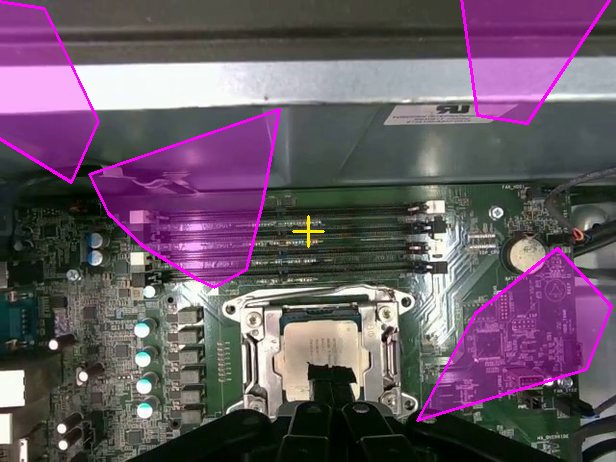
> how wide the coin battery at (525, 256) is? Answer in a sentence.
To grasp the coin battery at (525, 256), the gripper must open about 0.025 m.
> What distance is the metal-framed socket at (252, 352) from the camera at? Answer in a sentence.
The distance from the camera to the metal-framed socket at (252, 352) is 0.202 m.
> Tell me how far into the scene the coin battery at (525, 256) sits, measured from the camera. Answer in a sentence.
The image puts the coin battery at (525, 256) at a depth of 0.207 m.
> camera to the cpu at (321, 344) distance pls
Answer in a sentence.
The distance from the camera to the cpu at (321, 344) is 0.200 m.
